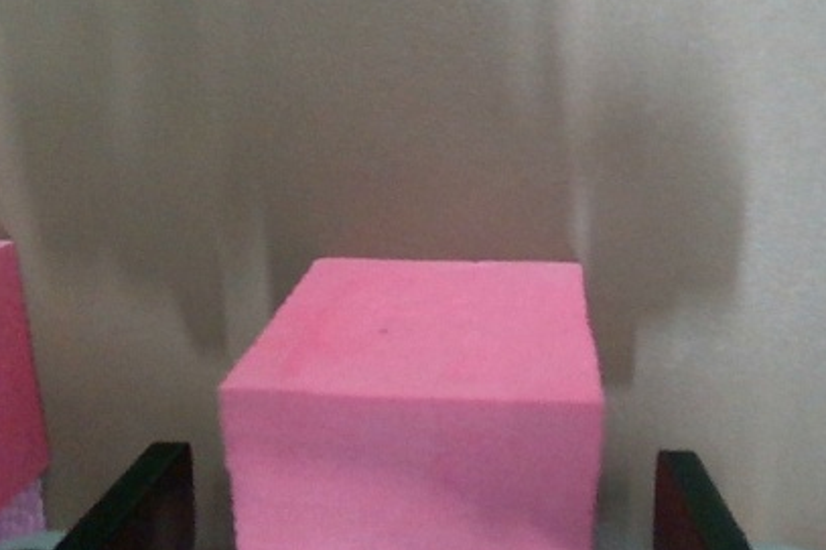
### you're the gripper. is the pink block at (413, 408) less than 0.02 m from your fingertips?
no

